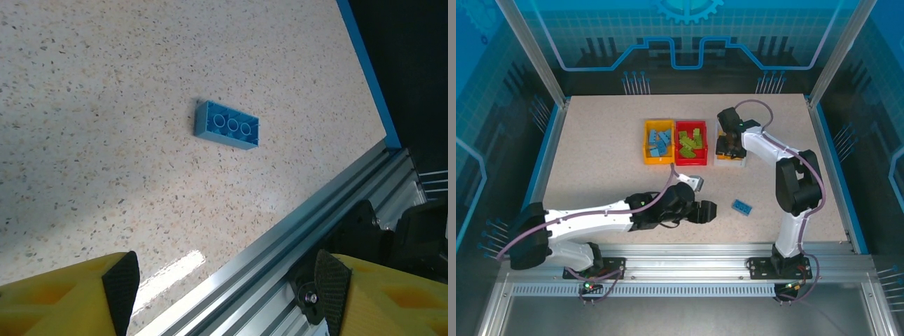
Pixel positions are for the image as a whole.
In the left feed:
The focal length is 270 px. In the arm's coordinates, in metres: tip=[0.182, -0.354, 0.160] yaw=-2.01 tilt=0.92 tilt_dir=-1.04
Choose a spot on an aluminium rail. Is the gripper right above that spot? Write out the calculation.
Aluminium rail: pixel (280, 252)
Where the gripper would land: (115, 248)
Error right in the picture ≈ 0.181 m
Error up in the picture ≈ -0.008 m
Picture right, in the arm's axes = (cos(yaw), sin(yaw)) = (cos(-2.01), sin(-2.01)) = (-0.425, -0.905)
Picture up, in the arm's axes = (-sin(yaw), cos(yaw)) = (0.905, -0.425)
Move = error right · picture right + error up · picture up = 0.181 · (-0.425, -0.905) + (-0.008) · (0.905, -0.425) = (-0.084, -0.160) m
New position = tip + move = (0.182, -0.354) + (-0.084, -0.160) = (0.098, -0.514) m
Distance to move = √((-0.084)² + (-0.160)²) = 0.181 m
Lined up (within 0.02 m)? 0.181 ≥ 0.02, so no
